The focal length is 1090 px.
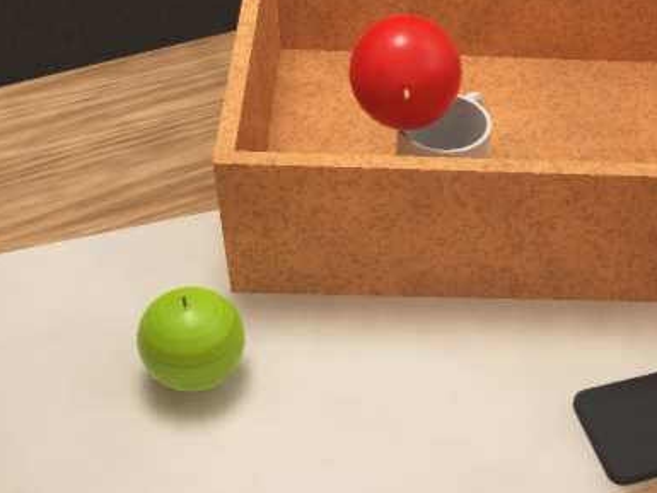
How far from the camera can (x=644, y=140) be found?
893mm

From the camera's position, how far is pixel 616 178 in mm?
691

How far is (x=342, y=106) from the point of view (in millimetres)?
930

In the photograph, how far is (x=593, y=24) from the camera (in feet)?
3.105

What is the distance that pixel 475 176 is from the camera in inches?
27.46

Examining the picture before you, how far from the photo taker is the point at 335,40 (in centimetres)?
97.7

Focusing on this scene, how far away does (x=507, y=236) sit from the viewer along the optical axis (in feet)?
2.405
